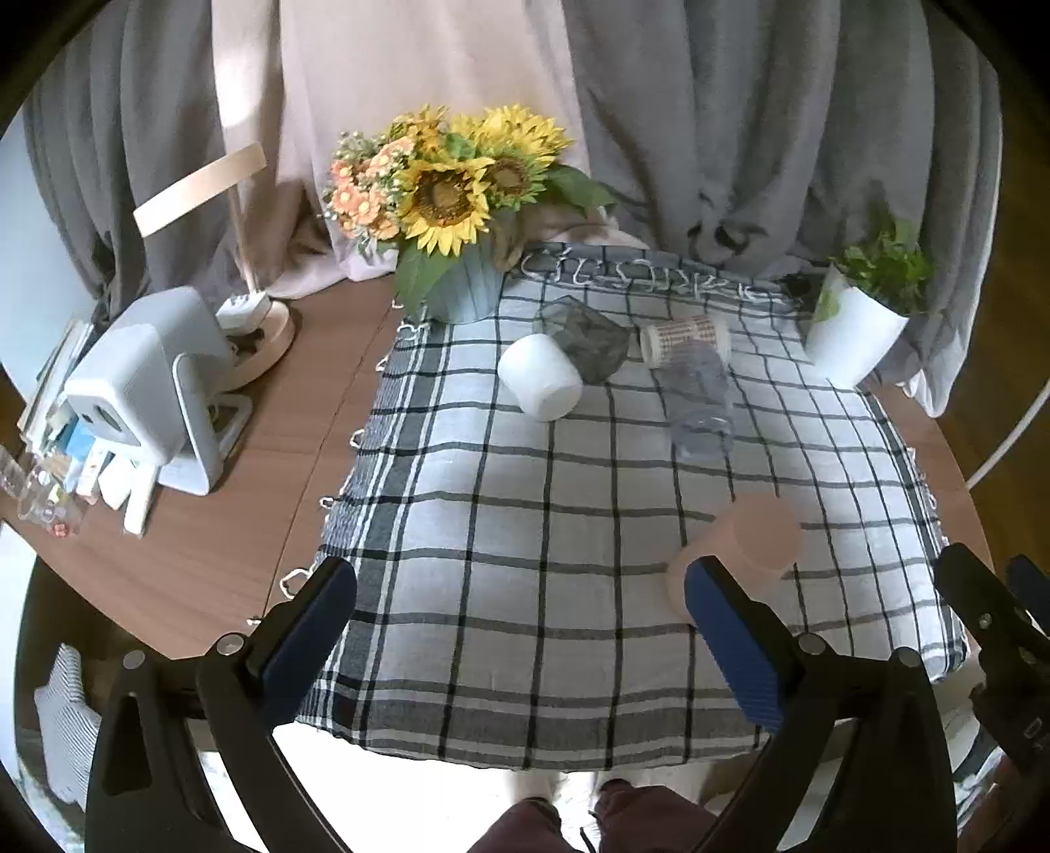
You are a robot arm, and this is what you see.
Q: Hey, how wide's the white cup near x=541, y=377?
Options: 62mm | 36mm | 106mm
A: 62mm
